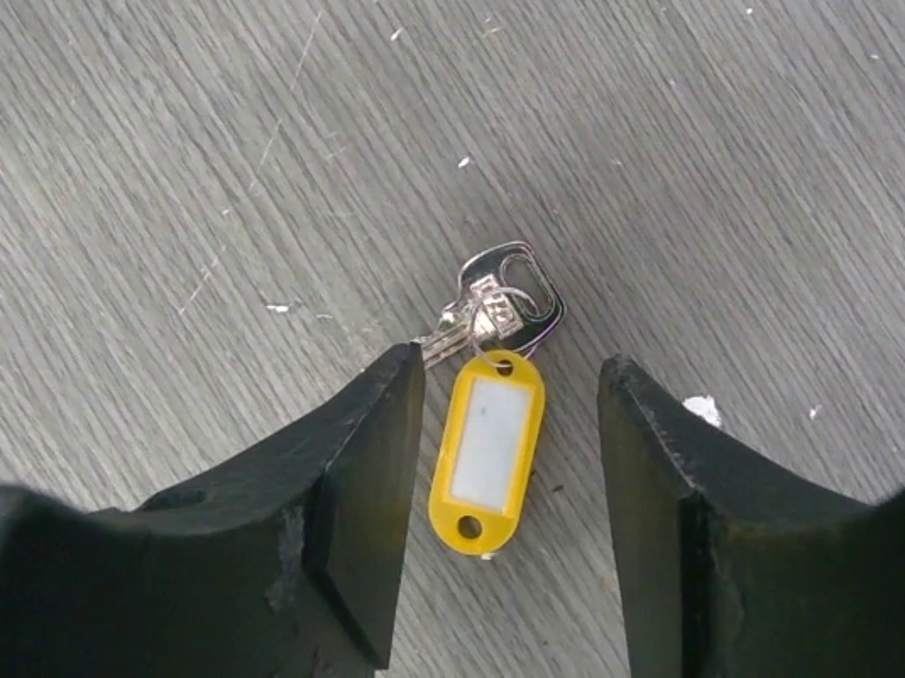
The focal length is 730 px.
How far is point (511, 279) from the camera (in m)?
0.18
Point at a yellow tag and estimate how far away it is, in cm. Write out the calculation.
Position in the image: (498, 391)
Opposite edges: (463, 553), (509, 352)
Size in pixels = sqrt((509 - 463)^2 + (553 - 352)^2) = 206 px
Real size: about 4.4 cm
Distance from the camera = focal length * real size / size in pixels = 730 * 4.4 / 206 = 15.6 cm
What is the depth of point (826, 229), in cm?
17.8
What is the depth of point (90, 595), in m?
0.04
